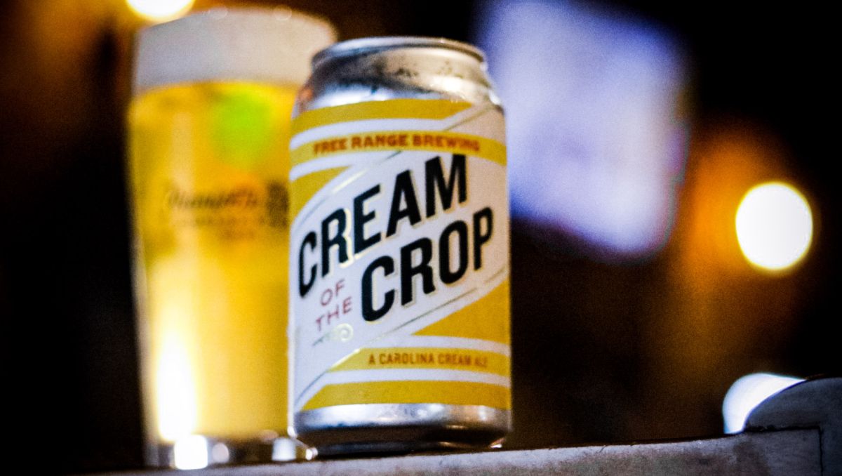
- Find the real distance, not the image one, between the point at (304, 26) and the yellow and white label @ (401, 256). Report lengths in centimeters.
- It comes to 15.3 cm.
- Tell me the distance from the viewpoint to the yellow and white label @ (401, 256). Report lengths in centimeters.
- I'd estimate 40.5 cm.
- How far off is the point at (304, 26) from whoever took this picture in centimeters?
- 52.4 cm.
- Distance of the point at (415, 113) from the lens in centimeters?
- The camera is 41.1 cm from the point at (415, 113).
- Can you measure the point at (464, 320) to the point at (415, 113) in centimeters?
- That's roughly 6.5 cm.
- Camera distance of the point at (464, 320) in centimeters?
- 40.8 cm, roughly.
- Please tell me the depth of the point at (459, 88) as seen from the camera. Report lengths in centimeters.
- Estimated at 42.2 cm.
